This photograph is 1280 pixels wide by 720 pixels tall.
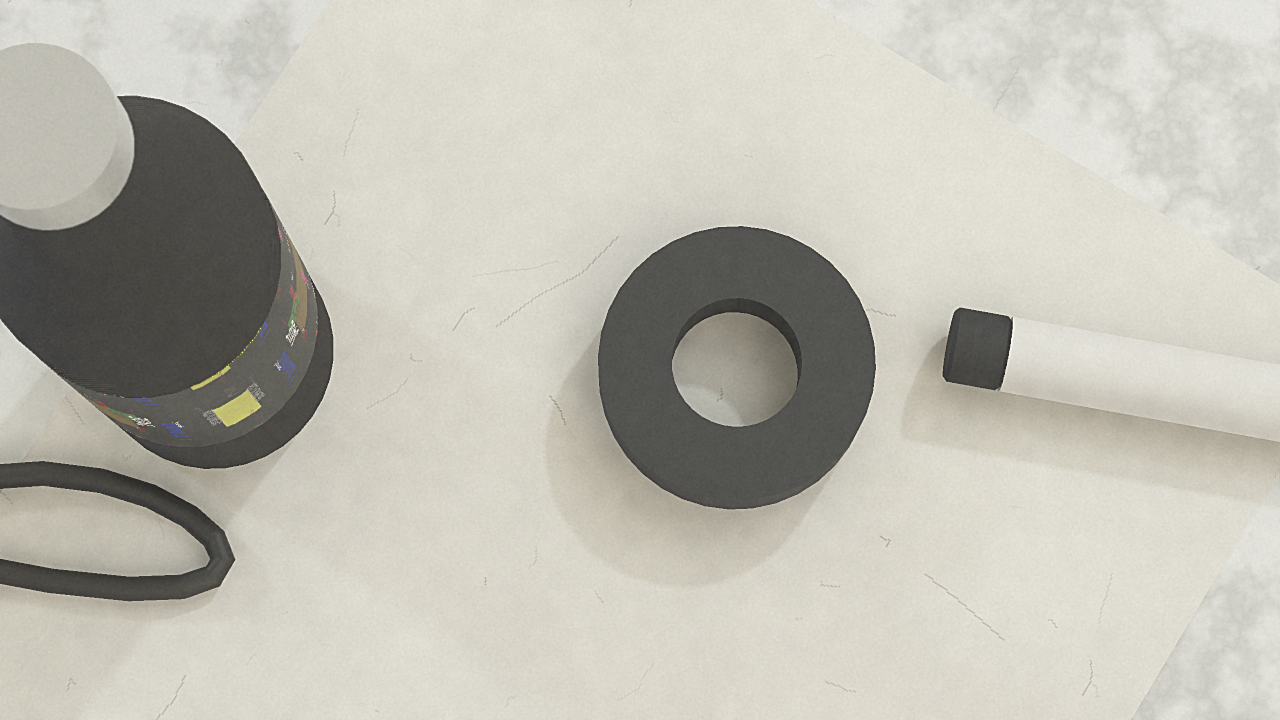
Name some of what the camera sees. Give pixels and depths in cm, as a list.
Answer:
- bottle (152,267): 57.5 cm

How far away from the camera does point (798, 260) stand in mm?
731

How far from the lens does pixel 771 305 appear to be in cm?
72.9

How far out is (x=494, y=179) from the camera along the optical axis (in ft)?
2.473

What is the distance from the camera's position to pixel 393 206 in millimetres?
753

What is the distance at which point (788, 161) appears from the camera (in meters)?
0.755

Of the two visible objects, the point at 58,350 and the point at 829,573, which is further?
the point at 829,573

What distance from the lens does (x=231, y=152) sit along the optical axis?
60.8cm

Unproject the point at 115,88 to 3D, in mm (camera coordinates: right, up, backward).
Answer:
(-134, 69, -758)

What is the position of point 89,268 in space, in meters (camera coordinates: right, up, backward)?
(-0.105, 0.017, -0.564)

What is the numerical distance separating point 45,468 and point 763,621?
7.17 inches

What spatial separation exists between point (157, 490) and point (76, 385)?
10.7cm

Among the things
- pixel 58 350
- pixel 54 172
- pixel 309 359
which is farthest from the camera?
pixel 309 359

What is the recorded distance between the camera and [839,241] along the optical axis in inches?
29.59

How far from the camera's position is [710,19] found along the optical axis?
0.761 meters

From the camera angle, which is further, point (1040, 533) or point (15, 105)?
point (1040, 533)

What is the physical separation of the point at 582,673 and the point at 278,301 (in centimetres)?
14.6

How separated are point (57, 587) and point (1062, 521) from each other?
25.0 cm
